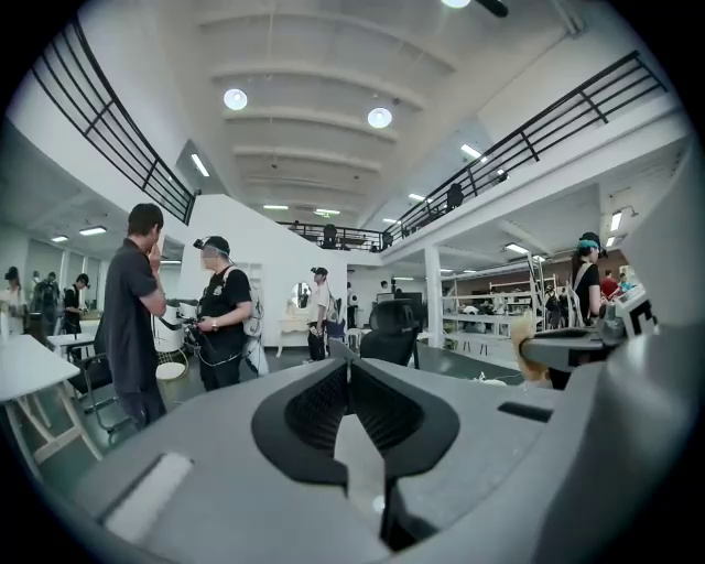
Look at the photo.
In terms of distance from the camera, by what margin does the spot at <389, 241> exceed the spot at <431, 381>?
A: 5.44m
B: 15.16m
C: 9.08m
A

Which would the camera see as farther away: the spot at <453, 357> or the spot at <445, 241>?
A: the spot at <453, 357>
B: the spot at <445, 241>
B

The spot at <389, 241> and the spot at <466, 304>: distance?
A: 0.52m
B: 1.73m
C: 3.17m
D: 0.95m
C

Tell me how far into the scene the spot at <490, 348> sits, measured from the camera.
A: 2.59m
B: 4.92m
A

